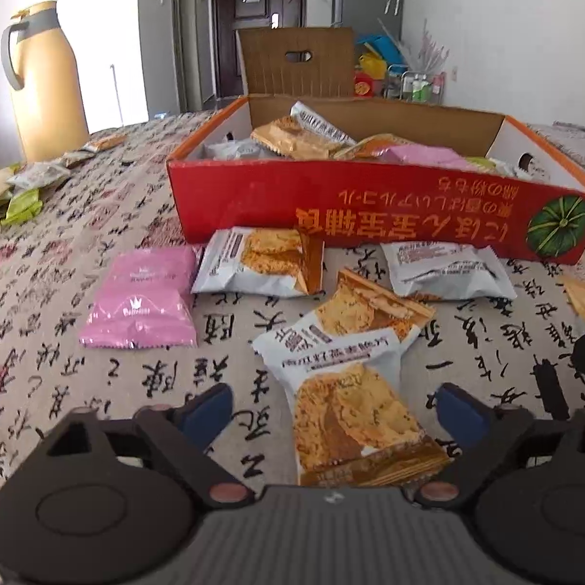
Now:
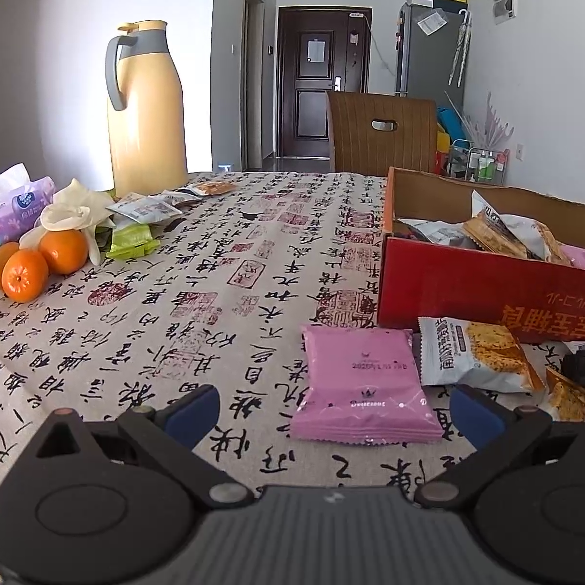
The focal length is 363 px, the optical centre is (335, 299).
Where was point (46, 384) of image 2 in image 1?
out of view
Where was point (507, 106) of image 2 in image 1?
[442, 29]
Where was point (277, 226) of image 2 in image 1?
[144, 168]
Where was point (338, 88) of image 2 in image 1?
[275, 24]
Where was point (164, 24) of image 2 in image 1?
[53, 3]
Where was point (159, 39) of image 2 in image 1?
[50, 18]
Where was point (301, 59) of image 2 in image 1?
[236, 0]
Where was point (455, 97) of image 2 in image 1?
[390, 25]
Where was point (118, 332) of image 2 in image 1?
[1, 286]
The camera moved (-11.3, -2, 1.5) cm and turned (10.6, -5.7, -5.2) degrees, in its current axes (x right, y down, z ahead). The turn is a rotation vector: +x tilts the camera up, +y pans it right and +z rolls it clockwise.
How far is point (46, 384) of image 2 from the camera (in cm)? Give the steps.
Same point in image 1: out of view, so can't triangulate
Estimated depth ≈ 17.8 cm
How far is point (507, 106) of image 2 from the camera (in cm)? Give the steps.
Same point in image 1: (442, 29)
Lens distortion: too large to triangulate
Estimated depth ≈ 175.9 cm
